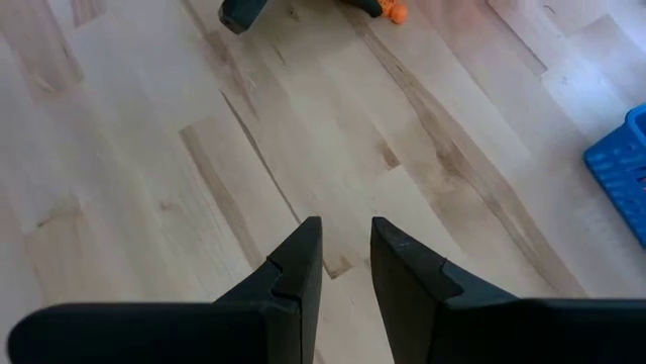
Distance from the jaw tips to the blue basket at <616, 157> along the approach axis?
about 4.3 inches

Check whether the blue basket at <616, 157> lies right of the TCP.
yes

